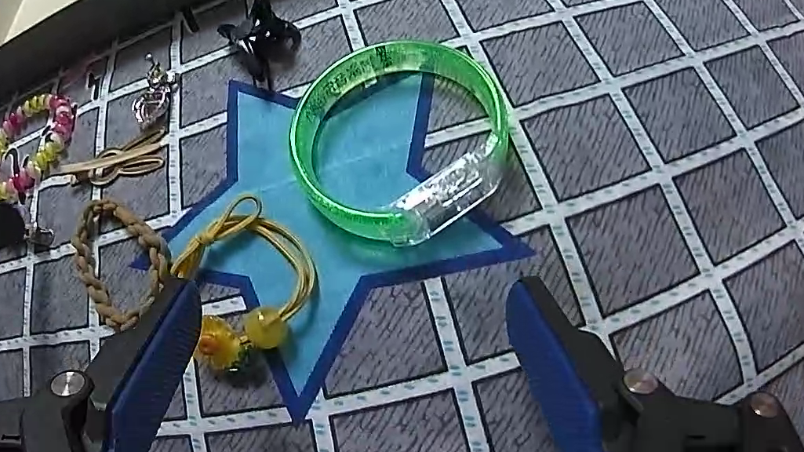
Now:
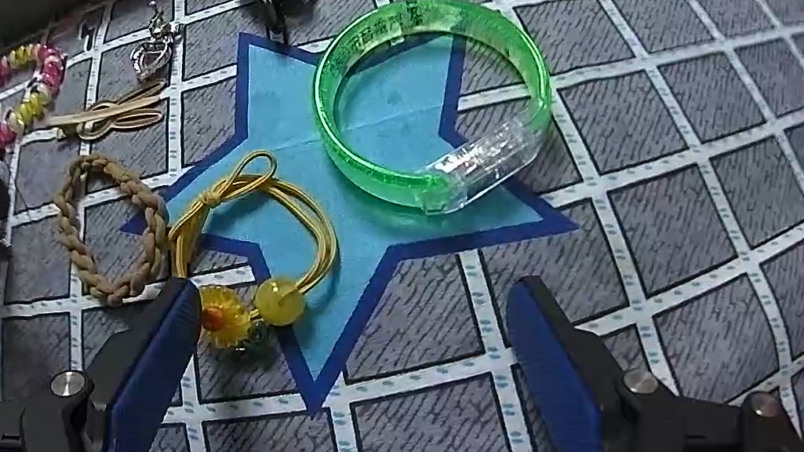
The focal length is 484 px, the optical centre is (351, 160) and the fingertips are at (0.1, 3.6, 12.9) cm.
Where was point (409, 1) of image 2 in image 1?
[380, 45]
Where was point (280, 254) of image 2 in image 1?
[267, 286]
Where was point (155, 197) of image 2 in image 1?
[158, 238]
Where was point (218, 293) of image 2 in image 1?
[212, 322]
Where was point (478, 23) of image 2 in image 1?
[444, 62]
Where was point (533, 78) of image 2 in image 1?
[493, 114]
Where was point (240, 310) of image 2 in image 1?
[231, 336]
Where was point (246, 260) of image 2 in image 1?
[238, 291]
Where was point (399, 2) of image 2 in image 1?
[371, 45]
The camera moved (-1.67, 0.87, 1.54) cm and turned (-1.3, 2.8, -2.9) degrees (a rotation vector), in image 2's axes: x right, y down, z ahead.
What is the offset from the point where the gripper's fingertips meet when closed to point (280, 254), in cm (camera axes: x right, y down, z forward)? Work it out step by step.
Same point in image 1: (267, 286)
Lens distortion: small
Without the rotation = (267, 286) rotated by (1.3, -2.8, 2.9) degrees = (237, 271)
Parallax in x = 237 - 280 = -43 px
Pixels from centre = 237 - 351 = -114 px
Depth = (focal length × move right - pixels from centre × move ahead) / parallax = (484 × (-1.67) - (-114) × 1.54) / (-43) = (-808.28 - (-175.56)) / (-43) = -632.72 / (-43) = 14.7 cm
Right of the camera = (x - centre x) × depth / focal length = (280 - 351) × 14.7 / 484 = -2.2 cm
Down from the camera = (y - centre y) × depth / focal length = (254 - 160) × 14.7 / 484 = 2.9 cm
Offset = (right, down, depth) - fingertips = (-2.2, 2.9, 14.7) - (0.1, 3.6, 12.9) = (-2.3, -0.7, 1.8) cm
Is that point where the fingertips would close? no
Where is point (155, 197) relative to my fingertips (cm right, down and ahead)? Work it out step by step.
Same point in image 1: (158, 238)
Lens distortion: too large to triangulate
Depth by eye ≈ 14.3 cm
Right of the camera ≈ -6.2 cm
Down from the camera ≈ 1.1 cm
Offset = (right, down, depth) - fingertips = (-6.2, 1.1, 14.3) - (0.1, 3.6, 12.9) = (-6.3, -2.5, 1.4) cm
Is that point where the fingertips would close? no
